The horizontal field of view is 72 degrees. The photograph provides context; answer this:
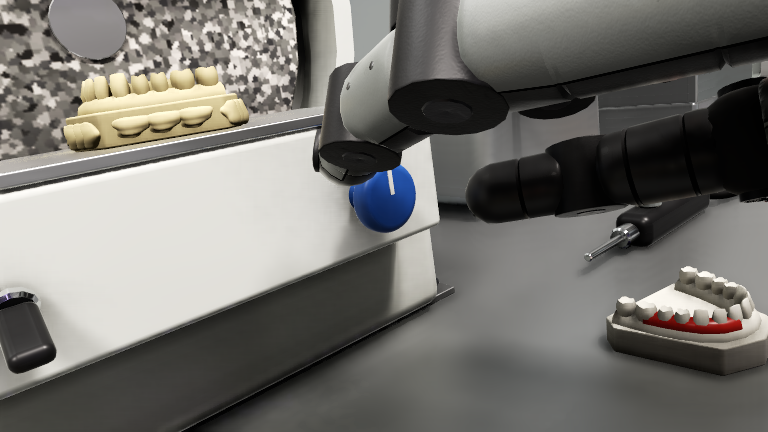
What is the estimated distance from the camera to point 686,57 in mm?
89

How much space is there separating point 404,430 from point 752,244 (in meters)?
0.298

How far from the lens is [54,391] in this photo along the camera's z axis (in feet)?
0.685

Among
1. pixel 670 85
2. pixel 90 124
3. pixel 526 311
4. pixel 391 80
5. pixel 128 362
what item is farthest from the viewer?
pixel 670 85

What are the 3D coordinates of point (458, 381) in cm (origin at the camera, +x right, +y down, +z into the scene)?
(3.7, 8.3, 26.4)

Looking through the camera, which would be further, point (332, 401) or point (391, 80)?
point (332, 401)

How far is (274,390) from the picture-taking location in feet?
0.922

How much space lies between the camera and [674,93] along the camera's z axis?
0.747m

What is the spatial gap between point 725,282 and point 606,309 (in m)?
0.065

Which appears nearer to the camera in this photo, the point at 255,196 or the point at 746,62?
the point at 746,62

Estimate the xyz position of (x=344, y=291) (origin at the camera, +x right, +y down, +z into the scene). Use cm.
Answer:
(-2.2, 4.2, 29.5)

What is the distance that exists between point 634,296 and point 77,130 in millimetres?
310

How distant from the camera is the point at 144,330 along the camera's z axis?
7.54 inches

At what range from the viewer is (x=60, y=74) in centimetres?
26.7

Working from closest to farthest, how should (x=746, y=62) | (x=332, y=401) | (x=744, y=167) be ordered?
(x=746, y=62), (x=744, y=167), (x=332, y=401)

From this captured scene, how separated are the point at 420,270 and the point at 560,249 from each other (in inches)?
5.83

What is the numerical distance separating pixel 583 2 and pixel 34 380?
191 mm

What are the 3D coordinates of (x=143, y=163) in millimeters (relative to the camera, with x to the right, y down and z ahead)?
(-85, -19, 187)

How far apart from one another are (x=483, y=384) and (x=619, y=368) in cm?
6.6

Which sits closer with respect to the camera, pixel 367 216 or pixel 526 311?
pixel 367 216

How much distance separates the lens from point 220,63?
0.318 metres

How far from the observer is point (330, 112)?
153mm

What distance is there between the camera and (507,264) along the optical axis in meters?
0.406
